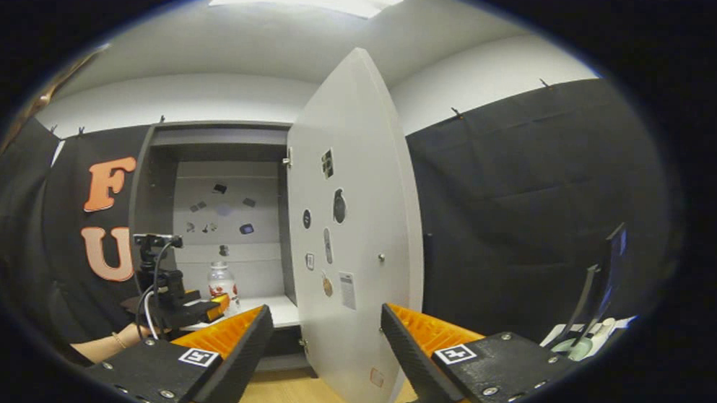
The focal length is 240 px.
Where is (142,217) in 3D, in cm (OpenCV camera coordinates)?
(-47.3, 2.6, 33.9)

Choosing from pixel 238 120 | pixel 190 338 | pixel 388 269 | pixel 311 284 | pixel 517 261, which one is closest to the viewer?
pixel 190 338

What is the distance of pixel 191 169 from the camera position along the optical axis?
0.637m

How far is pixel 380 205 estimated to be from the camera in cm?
19.4

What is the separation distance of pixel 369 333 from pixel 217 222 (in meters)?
0.668

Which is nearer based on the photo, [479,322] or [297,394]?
[297,394]

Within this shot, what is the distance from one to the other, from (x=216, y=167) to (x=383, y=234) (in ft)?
2.437

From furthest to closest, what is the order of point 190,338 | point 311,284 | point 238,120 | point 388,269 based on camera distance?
point 238,120 > point 311,284 > point 388,269 > point 190,338

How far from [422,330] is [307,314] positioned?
0.381 meters

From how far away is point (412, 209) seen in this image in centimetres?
16.6

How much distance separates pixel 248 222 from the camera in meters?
0.717

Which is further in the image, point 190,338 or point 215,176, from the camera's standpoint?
point 215,176

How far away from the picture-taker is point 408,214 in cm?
16.4

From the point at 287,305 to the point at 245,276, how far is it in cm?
19.4

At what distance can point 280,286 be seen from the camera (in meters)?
0.730

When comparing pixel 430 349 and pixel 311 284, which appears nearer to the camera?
pixel 430 349

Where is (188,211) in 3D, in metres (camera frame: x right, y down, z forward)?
(-0.559, 0.025, 0.605)

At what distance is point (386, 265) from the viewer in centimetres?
18.1

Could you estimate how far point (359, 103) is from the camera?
0.224 meters

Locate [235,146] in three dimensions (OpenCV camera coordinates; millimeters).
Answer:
(-348, -188, 577)

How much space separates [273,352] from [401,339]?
27.54 inches

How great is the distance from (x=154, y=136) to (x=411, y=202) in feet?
2.032

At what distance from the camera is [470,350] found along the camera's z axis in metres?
0.066
